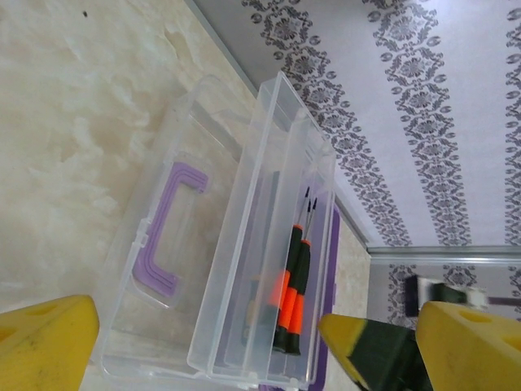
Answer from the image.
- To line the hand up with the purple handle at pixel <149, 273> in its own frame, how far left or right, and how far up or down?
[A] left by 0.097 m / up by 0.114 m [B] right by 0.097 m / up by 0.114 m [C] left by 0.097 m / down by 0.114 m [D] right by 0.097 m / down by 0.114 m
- [C]
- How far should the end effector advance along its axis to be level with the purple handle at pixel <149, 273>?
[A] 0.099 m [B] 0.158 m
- [B]
